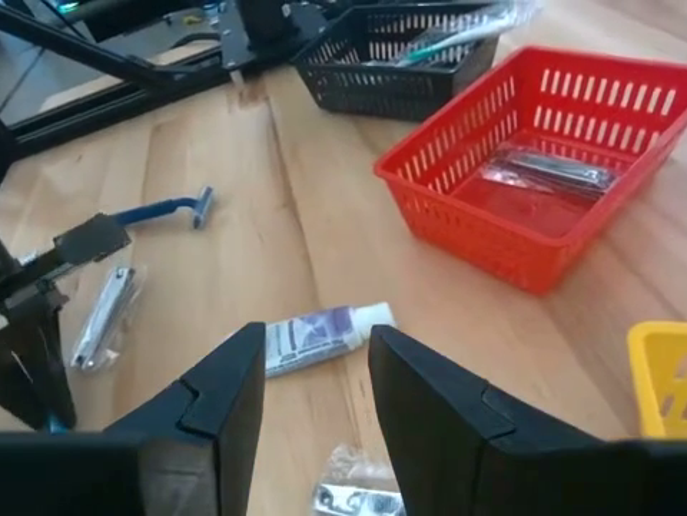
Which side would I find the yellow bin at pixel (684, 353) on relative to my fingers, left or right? Right
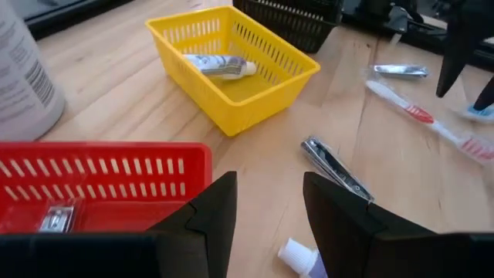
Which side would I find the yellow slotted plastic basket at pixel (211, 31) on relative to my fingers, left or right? Left
